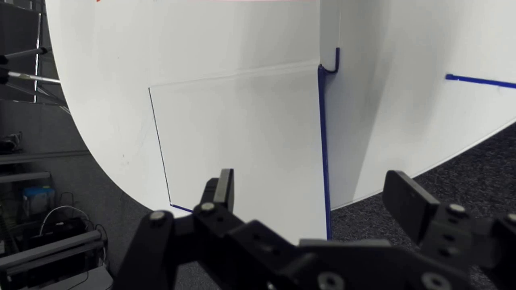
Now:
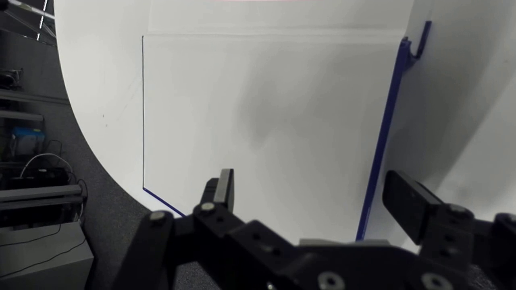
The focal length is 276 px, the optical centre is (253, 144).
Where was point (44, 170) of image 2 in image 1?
[61, 223]
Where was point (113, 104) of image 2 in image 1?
[130, 145]
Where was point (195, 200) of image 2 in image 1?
hidden
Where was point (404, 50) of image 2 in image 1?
[321, 73]
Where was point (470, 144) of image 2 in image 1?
[376, 119]
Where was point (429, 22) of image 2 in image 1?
[338, 48]
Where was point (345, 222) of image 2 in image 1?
[316, 187]
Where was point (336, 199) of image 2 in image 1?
[306, 173]
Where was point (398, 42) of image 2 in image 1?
[316, 68]
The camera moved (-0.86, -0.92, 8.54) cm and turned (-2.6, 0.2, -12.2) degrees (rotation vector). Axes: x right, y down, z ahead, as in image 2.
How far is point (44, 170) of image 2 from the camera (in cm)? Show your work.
Same point in image 1: (61, 223)
Lens distortion: small
Corrected for the turn = (61, 223) rotated by (2.6, -0.2, 12.2) degrees = (50, 168)
Shift in x = 50 - 44 = 6 px, too small to triangulate
Depth ≈ 250.4 cm
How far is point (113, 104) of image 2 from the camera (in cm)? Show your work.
Same point in image 1: (130, 145)
Lens distortion: small
Corrected for the turn = (130, 145) rotated by (2.6, -0.2, 12.2) degrees = (132, 106)
Shift in x = 132 - 113 = 19 px
Pixels from centre = 132 - 253 = -121 px
Depth = (focal length × move right - pixels from centre × move ahead) / shift = (276 × (-0.86) - (-121) × 8.54) / 19 = (-237.36 - (-1033.34)) / 19 = 795.98 / 19 = 41.9 cm
